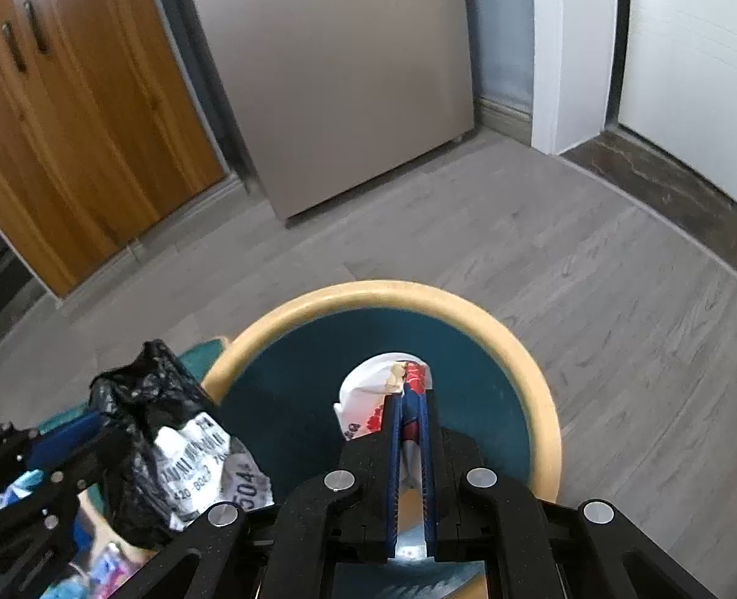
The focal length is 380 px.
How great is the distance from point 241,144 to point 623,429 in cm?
80.6

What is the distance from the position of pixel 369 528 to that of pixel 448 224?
709 mm

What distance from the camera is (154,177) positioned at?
2.591 ft

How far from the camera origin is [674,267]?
1.774 ft

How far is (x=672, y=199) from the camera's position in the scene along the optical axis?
2.146 feet

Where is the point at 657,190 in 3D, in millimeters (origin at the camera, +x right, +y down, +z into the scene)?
(679, -273, 681)

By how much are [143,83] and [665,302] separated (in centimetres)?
114.3

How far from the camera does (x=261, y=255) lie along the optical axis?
793mm

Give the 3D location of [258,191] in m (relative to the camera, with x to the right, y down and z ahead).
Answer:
(-0.307, -0.296, 0.981)

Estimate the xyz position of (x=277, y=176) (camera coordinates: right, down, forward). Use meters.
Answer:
(-0.189, -0.249, 0.729)

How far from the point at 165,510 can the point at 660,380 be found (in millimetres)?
608

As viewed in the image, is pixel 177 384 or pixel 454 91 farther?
pixel 454 91

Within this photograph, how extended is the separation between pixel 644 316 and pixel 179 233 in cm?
106.8

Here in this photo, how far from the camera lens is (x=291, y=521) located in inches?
2.46

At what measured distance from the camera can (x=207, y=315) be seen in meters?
0.721

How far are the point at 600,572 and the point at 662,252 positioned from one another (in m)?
0.761

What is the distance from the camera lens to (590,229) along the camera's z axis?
2.118 ft

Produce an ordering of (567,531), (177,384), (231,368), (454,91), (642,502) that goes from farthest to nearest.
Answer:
(454,91) → (642,502) → (231,368) → (177,384) → (567,531)

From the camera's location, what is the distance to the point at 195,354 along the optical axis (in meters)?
0.343

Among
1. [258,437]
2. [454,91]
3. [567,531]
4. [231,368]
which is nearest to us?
[567,531]

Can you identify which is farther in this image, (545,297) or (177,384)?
(545,297)

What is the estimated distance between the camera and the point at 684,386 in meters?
0.410

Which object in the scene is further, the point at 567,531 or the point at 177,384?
the point at 177,384
